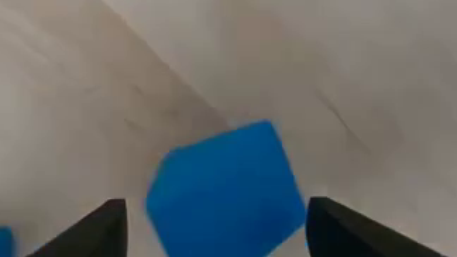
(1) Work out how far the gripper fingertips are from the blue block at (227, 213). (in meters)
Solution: 0.006 m
